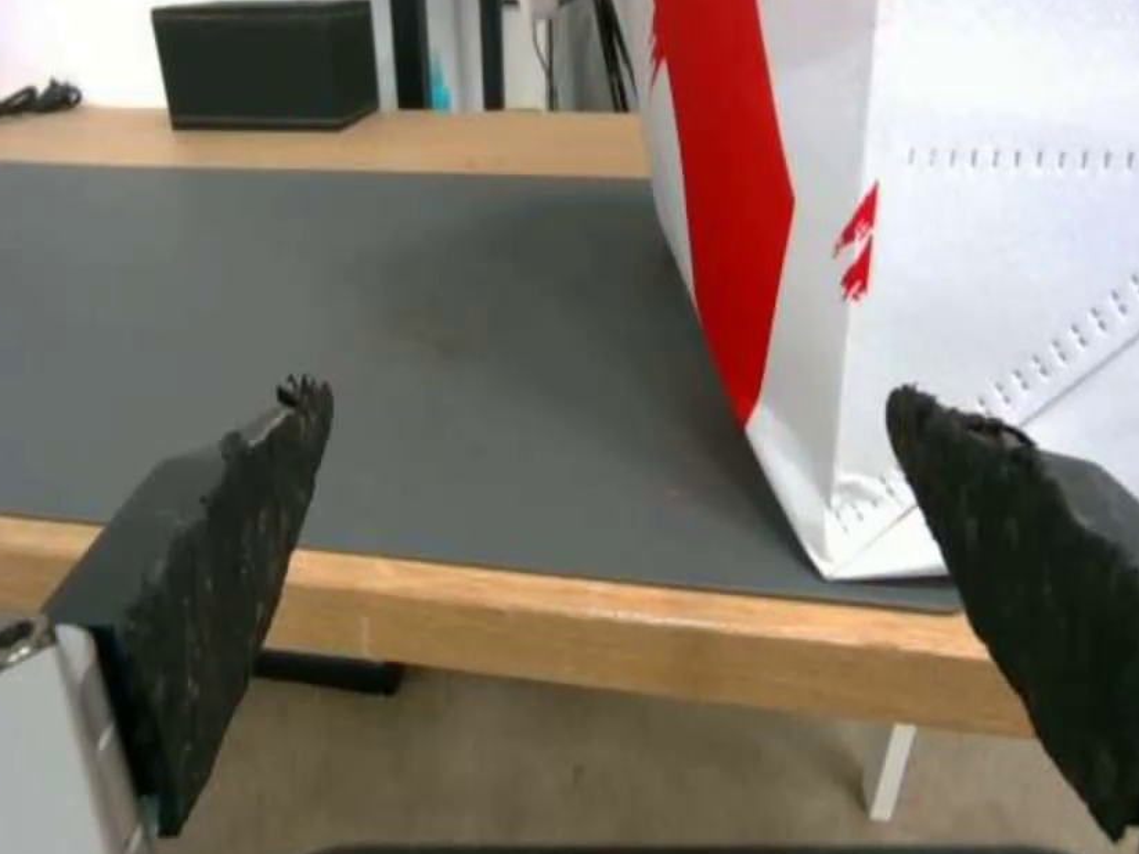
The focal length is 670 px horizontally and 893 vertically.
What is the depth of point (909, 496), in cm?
21.7
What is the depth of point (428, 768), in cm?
105.1
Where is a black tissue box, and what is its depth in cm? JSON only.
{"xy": [247, 65], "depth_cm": 71.8}
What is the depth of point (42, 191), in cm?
55.3
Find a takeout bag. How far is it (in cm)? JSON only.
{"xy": [929, 121], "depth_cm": 17.8}
